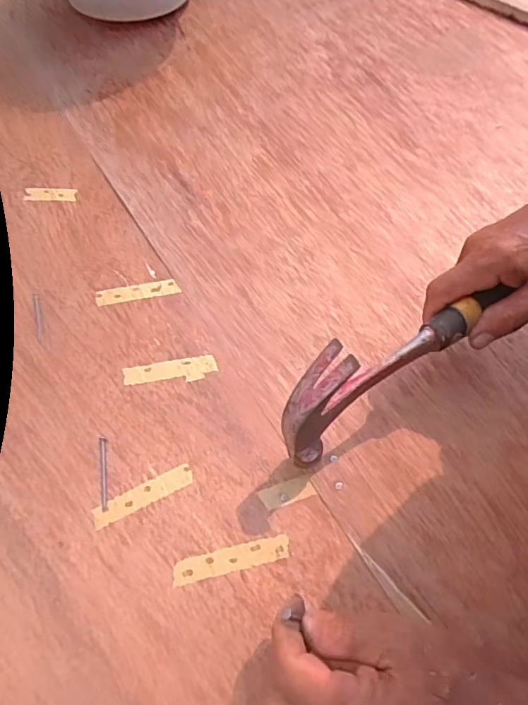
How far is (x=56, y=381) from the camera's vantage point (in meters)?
0.400

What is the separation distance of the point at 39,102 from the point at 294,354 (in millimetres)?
410

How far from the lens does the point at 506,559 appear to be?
340mm

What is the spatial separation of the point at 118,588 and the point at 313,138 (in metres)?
0.459

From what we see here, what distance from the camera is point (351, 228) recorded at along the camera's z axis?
1.545ft

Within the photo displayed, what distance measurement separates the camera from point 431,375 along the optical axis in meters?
0.402

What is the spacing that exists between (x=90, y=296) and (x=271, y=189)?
0.206 m

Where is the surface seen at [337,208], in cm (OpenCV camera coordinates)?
(7.2, -14.2, 48.2)

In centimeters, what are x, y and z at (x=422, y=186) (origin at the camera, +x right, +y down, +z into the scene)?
(16.0, -16.7, 49.4)

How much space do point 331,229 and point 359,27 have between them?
0.325 m

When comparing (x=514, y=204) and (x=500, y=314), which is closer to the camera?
(x=500, y=314)

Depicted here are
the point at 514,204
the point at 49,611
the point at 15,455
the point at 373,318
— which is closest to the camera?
the point at 49,611

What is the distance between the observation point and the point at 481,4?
633 mm

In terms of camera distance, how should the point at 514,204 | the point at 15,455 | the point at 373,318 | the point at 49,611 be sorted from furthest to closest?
1. the point at 514,204
2. the point at 373,318
3. the point at 15,455
4. the point at 49,611

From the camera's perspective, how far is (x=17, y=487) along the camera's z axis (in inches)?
14.27

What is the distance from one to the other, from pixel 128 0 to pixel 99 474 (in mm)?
542

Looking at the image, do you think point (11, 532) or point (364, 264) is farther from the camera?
point (364, 264)

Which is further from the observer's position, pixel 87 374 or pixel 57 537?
pixel 87 374

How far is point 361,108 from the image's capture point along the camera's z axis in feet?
1.779

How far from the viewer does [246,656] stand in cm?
31.4

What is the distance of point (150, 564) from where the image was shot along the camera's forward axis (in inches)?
13.37

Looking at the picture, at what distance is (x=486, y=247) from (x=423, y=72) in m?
0.368

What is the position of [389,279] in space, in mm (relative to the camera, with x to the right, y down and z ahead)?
(114, -67, 445)
